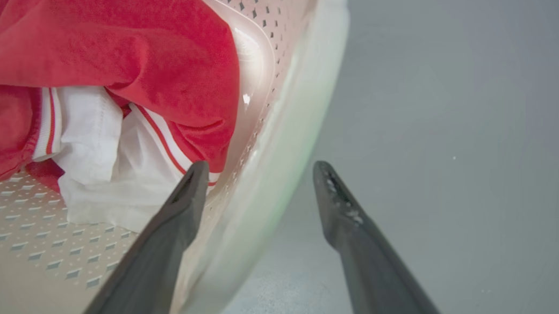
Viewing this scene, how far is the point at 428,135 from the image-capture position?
261 millimetres

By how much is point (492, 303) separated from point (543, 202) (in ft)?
0.36

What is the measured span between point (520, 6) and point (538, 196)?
0.18 m

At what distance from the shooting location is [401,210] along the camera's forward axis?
26.4cm

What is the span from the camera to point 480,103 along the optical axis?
0.856 feet

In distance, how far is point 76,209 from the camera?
0.18 meters

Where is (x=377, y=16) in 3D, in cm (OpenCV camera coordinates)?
(9.1, -13.2, 25.4)

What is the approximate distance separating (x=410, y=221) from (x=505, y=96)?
5.81 inches

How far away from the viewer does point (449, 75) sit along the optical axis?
0.849 feet

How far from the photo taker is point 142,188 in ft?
0.64

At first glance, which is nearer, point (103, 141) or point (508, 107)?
point (103, 141)

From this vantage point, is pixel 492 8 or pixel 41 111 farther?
pixel 492 8

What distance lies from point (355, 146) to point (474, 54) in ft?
0.46

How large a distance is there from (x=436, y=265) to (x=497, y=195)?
89 millimetres

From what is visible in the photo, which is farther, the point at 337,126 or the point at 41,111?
the point at 337,126

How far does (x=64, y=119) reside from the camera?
0.544 feet

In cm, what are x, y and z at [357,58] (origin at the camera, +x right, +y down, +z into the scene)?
(7.2, -9.3, 25.5)

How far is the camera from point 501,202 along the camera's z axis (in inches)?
10.50

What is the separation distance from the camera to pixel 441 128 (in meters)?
0.26

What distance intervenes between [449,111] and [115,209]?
0.30 m

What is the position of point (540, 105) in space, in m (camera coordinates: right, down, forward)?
(0.248, -0.049, 0.263)
